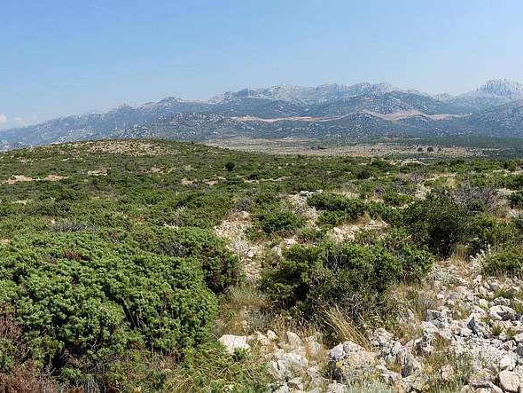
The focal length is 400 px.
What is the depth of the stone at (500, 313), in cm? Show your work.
Opposite edges: (488, 311), (516, 314)
Physical size ≈ 35.5 cm
Apparent size = √((516 − 488)² + (314 − 311)²) = 28 px
Distance from the camera = focal length × physical size ÷ apparent size = 400 × 35.5 ÷ 28 = 507.1 cm
